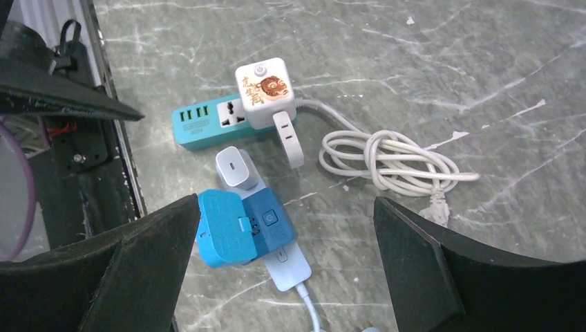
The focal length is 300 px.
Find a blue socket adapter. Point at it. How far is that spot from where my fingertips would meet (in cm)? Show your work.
Where the fingertips would meet: at (286, 202), depth ≈ 14.9 cm
Blue socket adapter: at (210, 122), depth ≈ 38.1 cm
Ahead = object depth − fingertip depth = 38.1 − 14.9 = 23.2 cm
Right of the fingertips ≈ -10.6 cm
Down from the fingertips ≈ -7.2 cm
Straight-line distance = √(ahead² + right² + down²) = √(23.2² + (-10.6)² + (-7.2)²) = 26.5 cm
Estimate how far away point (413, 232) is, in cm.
9.8
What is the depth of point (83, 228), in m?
0.388
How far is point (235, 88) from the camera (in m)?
0.422
